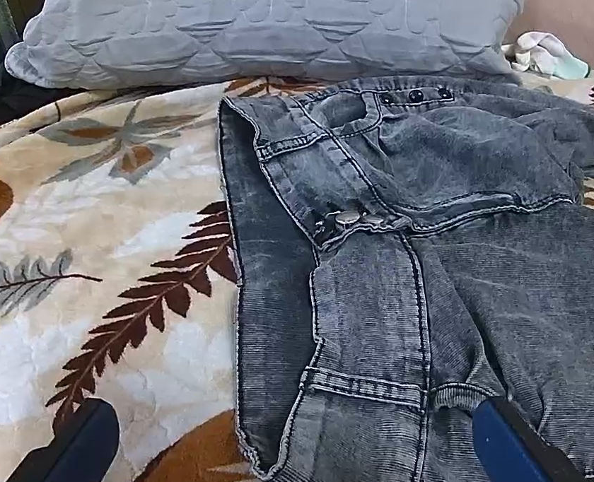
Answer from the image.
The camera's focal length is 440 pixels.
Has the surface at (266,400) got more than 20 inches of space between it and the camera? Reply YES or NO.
NO.
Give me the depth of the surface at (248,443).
About 7.0 inches.
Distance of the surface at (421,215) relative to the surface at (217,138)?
About 8.0 inches.
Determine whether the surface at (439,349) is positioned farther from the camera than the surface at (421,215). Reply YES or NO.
NO.
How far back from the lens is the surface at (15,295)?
About 10.7 inches.
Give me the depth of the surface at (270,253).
About 11.2 inches.
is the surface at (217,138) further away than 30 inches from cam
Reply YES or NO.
NO.
